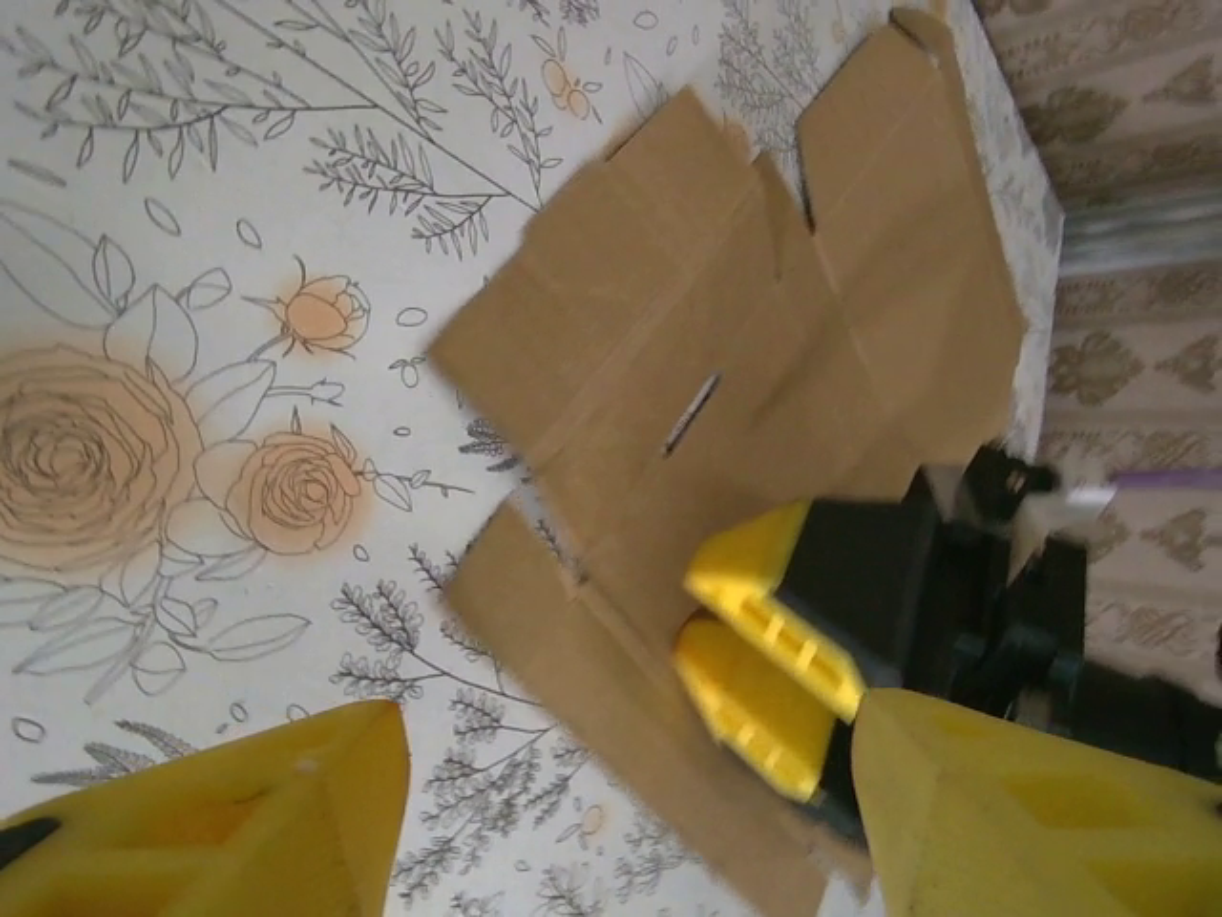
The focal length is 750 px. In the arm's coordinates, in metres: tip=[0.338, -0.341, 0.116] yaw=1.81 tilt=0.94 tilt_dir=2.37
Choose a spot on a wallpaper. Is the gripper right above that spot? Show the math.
Wallpaper: pixel (260, 191)
Going straight down, the gripper lands at: (286, 623)
Gap right in the image ≈ -0.005 m
Gap up in the image ≈ 0.090 m
Image right, in the arm's axes = (cos(yaw), sin(yaw)) = (cos(1.81), sin(1.81)) = (-0.237, 0.972)
Image up, in the arm's axes = (-sin(yaw), cos(yaw)) = (-0.972, -0.237)
Move = gap right × image right + gap up × image up = -0.005 × (-0.237, 0.972) + 0.090 × (-0.972, -0.237) = (-0.086, -0.026) m
Target = tip + move = (0.338, -0.341) + (-0.086, -0.026) = (0.252, -0.367) m
Length of the move = √((-0.086)² + (-0.026)²) = 0.090 m
Lined up (within 0.02 m)? 0.090 ≥ 0.02, so no
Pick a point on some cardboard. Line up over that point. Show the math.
Cardboard: pixel (860, 339)
Going straight down, the gripper lands at: (286, 623)
Gap right in the image ≈ 0.266 m
Gap up in the image ≈ 0.086 m
Image right, in the arm's axes = (cos(yaw), sin(yaw)) = (cos(1.81), sin(1.81)) = (-0.237, 0.972)
Image up, in the arm's axes = (-sin(yaw), cos(yaw)) = (-0.972, -0.237)
Move = gap right × image right + gap up × image up = 0.266 × (-0.237, 0.972) + 0.086 × (-0.972, -0.237) = (-0.147, 0.238) m
Target = tip + move = (0.338, -0.341) + (-0.147, 0.238) = (0.191, -0.103) m
Length of the move = √((-0.147)² + 0.238²) = 0.280 m
Lined up before the move (within 0.02 m)? 0.280 ≥ 0.02, so no
